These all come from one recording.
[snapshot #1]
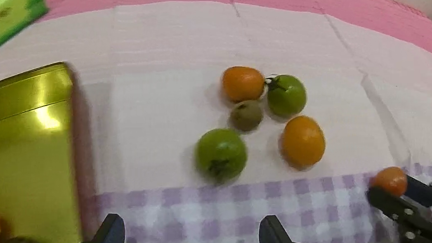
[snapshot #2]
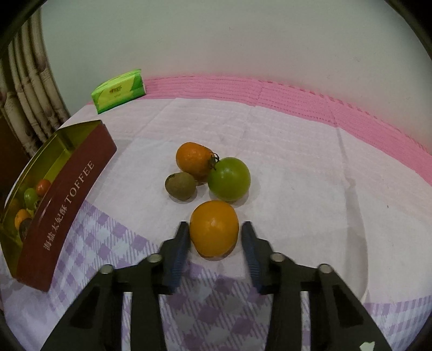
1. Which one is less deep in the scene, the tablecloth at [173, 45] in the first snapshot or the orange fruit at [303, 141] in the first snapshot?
the orange fruit
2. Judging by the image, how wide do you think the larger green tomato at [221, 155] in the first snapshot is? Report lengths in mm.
That'd be about 36 millimetres.
